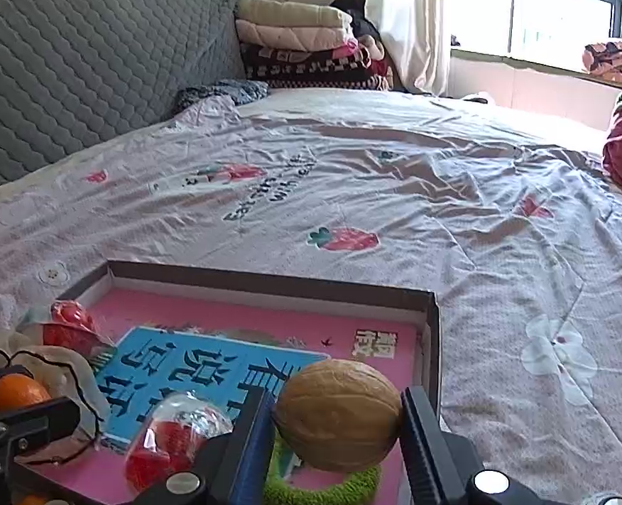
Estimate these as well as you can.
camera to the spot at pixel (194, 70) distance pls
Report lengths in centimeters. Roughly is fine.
It's 145 centimeters away.
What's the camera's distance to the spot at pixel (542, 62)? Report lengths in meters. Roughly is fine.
Around 2.37 meters.
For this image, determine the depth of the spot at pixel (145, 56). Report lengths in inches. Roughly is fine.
Approximately 47 inches.
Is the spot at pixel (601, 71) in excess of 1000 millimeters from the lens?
yes
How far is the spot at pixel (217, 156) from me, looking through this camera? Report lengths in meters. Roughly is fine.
Its depth is about 0.75 meters.
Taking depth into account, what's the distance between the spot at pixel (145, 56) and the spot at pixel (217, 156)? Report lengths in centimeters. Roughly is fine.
Estimated: 72 centimeters.
